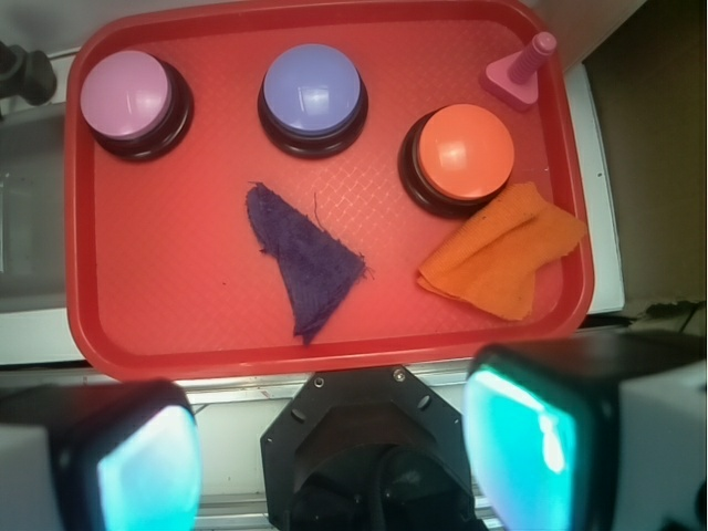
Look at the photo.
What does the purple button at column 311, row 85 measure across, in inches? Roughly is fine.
about 3 in

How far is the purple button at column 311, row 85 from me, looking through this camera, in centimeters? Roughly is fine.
about 27 cm

